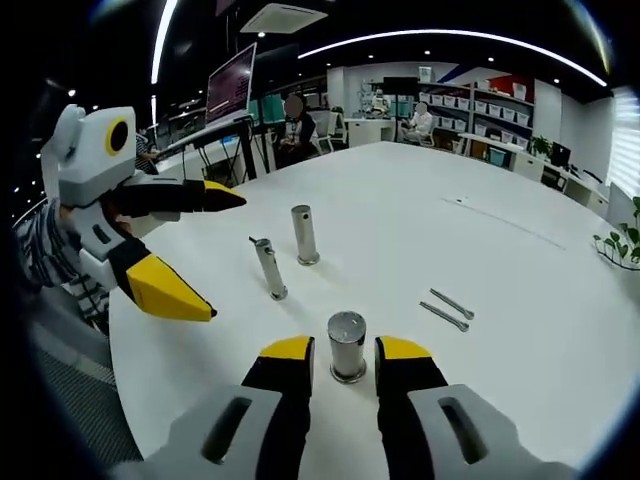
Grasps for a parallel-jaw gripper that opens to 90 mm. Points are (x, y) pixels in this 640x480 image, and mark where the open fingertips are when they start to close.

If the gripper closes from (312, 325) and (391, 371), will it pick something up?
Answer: Yes

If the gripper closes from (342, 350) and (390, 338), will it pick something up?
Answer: No

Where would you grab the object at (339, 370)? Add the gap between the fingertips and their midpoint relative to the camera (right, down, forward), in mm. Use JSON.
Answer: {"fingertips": [[318, 322], [381, 382]], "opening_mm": 57, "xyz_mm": [9, 64, 115]}

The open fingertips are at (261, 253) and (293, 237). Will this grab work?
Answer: No

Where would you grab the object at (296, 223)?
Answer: [[287, 230], [322, 239]]

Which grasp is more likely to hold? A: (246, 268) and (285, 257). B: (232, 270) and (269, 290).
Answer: A

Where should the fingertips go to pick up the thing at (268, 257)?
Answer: [[249, 282], [290, 259]]

